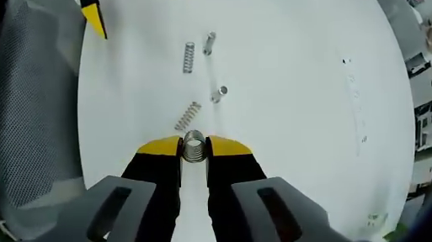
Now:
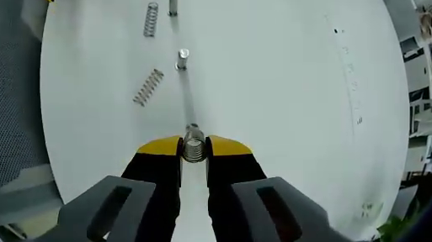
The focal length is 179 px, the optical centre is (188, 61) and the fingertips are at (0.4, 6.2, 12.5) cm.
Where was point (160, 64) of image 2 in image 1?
[198, 97]
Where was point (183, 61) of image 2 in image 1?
[220, 96]
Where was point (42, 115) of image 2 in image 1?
[80, 136]
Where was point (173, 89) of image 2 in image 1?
[208, 118]
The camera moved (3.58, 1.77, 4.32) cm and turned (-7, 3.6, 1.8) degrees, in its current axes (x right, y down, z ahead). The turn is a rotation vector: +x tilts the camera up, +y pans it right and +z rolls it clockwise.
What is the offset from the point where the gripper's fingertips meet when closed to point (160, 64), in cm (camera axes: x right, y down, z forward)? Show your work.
Same point in image 1: (198, 97)
Lens distortion: small
Corrected for the turn = (198, 97) rotated by (7, -3.6, -1.8) degrees = (187, 74)
Shift in x = 187 - 160 = 27 px
Pixels from centre = 187 - 188 = -1 px
Depth = (focal length * move right - pixels from centre * move ahead) / shift = (179 * 3.58 - (-1) * 4.32) / 27 = (640.82 - (-4.32)) / 27 = 645.14 / 27 = 23.9 cm
Right of the camera = (x - centre x) * depth / focal length = (160 - 188) * 23.9 / 179 = -3.7 cm
Down from the camera = (y - centre y) * depth / focal length = (64 - 61) * 23.9 / 179 = 0.4 cm
From the fingertips = (right, down, depth) - fingertips = (-3.7, 0.4, 23.9) - (0.4, 6.2, 12.5) = (-4.1, -5.8, 11.4) cm
Between the fingers? no
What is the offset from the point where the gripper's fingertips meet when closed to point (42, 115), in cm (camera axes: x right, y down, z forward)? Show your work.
Same point in image 1: (80, 136)
Lens distortion: too large to triangulate
Depth by eye: about 19.8 cm
Right of the camera: about -22.5 cm
Down from the camera: about 8.4 cm
From the fingertips = (right, down, depth) - fingertips = (-22.5, 8.4, 19.8) - (0.4, 6.2, 12.5) = (-22.9, 2.2, 7.3) cm
Between the fingers? no
